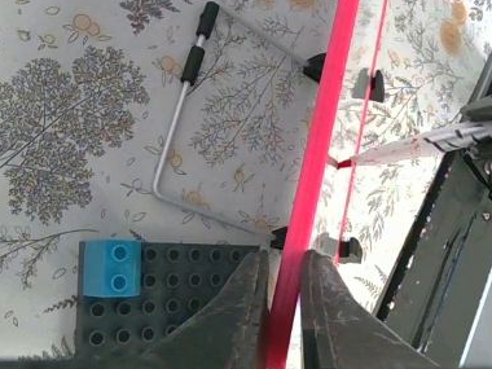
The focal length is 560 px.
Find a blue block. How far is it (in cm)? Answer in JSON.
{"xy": [111, 255], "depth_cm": 31.4}
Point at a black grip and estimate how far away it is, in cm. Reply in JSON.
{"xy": [206, 22], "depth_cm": 39.6}
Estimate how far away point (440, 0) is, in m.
0.605
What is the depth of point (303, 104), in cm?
45.8
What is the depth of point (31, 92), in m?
0.318
